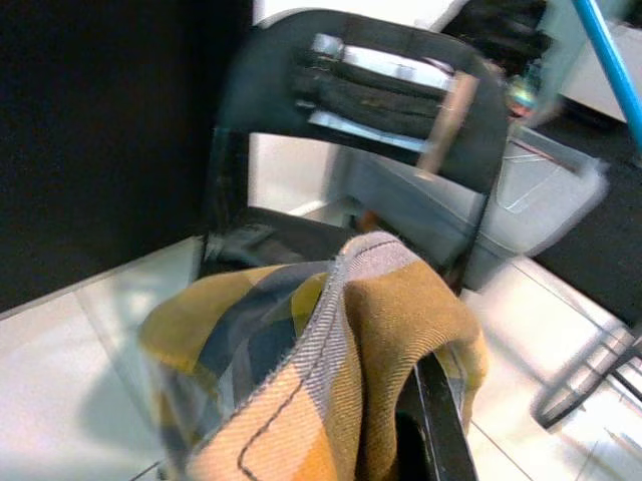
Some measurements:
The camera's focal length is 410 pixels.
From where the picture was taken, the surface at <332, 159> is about 1176 mm away.
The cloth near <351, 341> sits 74 mm from the camera.
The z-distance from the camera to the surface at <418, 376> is 73 mm.
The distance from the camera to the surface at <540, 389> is 1028 mm.
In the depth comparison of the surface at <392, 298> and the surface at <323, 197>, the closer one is the surface at <392, 298>.
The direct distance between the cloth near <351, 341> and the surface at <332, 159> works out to 1130 mm.
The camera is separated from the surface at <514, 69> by 950 mm.
